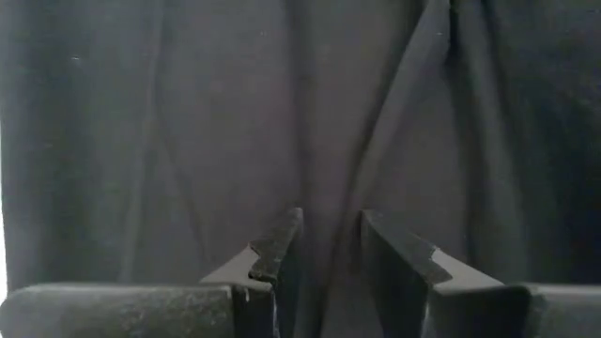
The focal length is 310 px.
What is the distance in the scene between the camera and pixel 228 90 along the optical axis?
135 millimetres

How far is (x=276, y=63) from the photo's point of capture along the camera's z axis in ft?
0.444

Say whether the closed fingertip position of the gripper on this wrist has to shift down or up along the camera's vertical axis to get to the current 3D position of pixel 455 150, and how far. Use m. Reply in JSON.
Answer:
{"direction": "up", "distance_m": 0.027}

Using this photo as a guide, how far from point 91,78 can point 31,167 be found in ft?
0.154

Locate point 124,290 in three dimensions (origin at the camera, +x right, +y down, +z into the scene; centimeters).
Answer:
(-2.1, 1.4, 3.6)

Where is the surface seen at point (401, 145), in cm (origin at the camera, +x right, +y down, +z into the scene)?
(4.2, -1.1, 13.0)

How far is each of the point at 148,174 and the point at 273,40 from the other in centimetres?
8.1

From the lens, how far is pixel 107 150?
0.445 ft

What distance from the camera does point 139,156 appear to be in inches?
5.28

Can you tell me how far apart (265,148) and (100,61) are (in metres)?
0.087

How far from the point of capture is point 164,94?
13.5cm

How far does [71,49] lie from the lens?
0.456 ft

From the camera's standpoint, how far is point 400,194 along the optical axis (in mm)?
128

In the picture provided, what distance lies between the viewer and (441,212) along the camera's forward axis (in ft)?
0.419

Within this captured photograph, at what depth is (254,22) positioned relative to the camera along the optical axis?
0.137 meters

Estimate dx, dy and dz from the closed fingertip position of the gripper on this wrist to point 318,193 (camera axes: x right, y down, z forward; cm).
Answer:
(-0.4, -0.9, 1.9)

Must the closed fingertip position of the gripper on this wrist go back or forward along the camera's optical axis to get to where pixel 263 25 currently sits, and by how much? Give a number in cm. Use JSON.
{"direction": "forward", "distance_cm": 2.8}

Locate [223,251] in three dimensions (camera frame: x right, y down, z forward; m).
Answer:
(-0.032, 0.033, 0.126)

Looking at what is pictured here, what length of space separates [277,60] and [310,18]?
0.97 inches

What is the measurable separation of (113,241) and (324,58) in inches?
4.79

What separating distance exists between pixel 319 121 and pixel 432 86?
0.053m

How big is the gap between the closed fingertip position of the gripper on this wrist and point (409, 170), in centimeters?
4.5
